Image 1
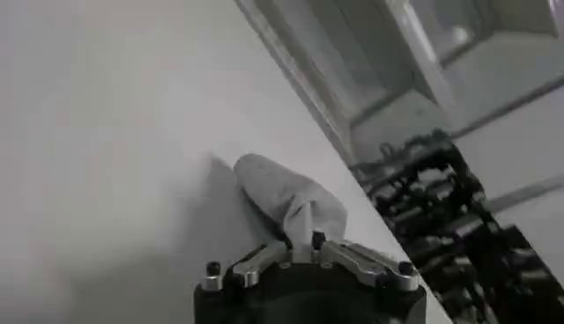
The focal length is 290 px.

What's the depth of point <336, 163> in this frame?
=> 1.9ft.
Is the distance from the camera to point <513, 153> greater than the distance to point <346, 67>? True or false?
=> True.
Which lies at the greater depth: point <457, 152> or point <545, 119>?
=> Point <545, 119>.
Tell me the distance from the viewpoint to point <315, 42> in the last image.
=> 3.9ft.
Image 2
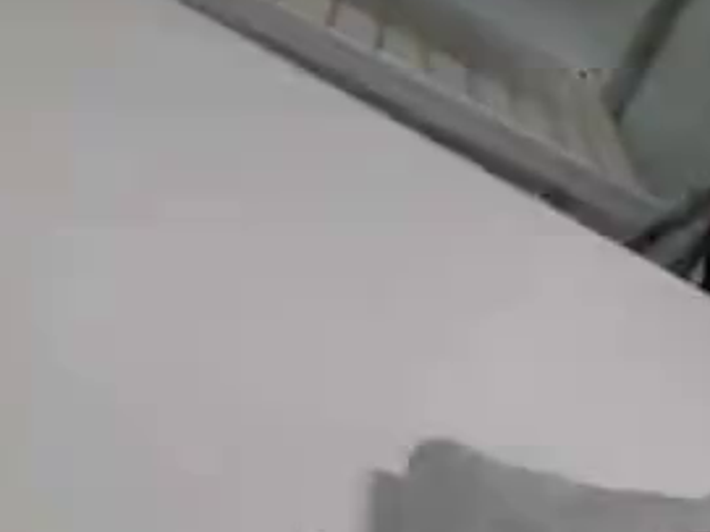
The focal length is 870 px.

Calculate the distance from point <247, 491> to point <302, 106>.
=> 1.1ft.
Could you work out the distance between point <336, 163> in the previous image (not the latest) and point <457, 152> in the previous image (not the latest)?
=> 2.5ft.
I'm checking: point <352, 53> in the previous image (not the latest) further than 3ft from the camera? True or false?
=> True.
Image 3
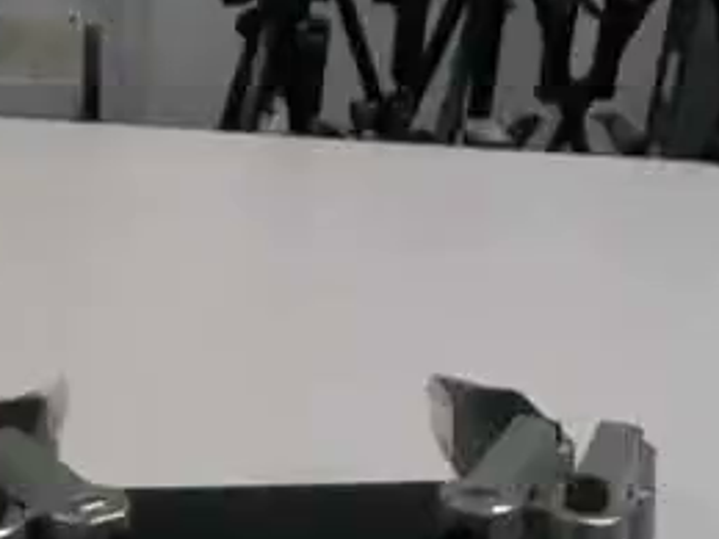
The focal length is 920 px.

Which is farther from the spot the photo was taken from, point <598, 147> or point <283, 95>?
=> Point <598, 147>.
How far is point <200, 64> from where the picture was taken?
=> 5.0ft.
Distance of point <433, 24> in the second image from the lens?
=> 3.8ft.
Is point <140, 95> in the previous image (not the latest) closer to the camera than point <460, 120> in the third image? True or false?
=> True.
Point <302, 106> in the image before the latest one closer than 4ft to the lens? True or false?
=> True.
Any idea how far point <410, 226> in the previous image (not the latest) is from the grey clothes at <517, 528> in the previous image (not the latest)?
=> 0.7ft.
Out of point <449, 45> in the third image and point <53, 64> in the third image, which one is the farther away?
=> Point <449, 45> in the third image.
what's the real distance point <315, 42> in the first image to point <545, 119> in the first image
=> 4.1ft.
